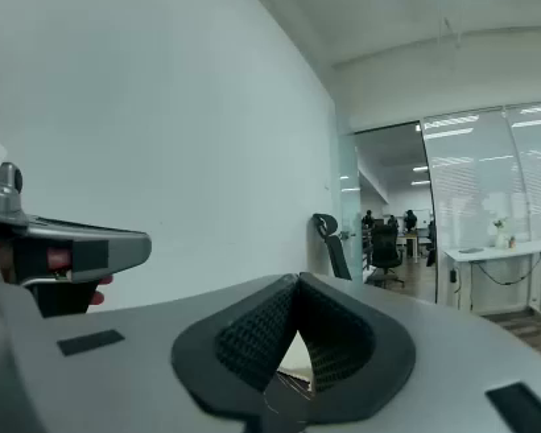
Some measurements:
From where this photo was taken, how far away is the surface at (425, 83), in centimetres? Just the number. 169.0
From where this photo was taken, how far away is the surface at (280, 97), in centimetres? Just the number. 111.7
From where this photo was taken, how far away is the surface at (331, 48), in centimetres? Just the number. 205.9
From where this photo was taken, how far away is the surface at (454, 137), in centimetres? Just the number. 161.3
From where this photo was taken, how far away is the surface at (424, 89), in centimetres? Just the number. 171.6
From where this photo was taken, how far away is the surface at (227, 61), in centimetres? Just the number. 75.4
